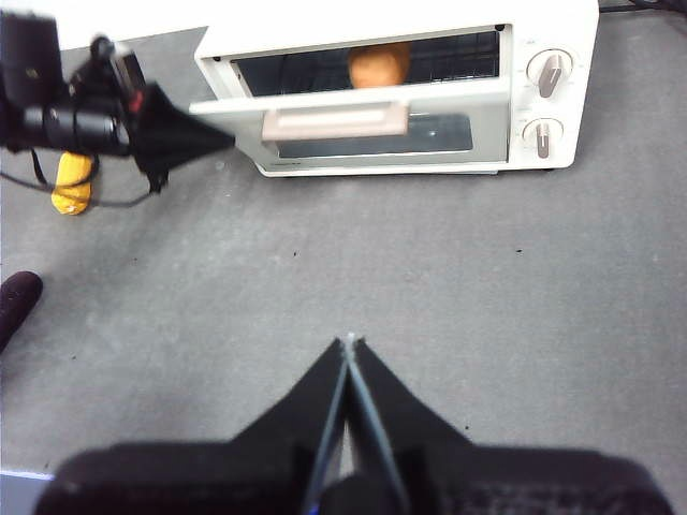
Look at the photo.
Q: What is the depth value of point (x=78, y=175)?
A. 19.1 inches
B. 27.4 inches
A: B
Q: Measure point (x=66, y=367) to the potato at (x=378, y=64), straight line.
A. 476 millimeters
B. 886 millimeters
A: A
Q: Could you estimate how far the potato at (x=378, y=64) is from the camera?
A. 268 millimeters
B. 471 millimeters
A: B
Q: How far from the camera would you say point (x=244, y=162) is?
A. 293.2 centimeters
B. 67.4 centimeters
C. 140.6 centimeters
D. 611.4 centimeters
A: B
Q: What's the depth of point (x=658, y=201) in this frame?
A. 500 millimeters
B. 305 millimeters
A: A
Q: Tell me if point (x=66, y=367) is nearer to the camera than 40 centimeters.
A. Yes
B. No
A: B
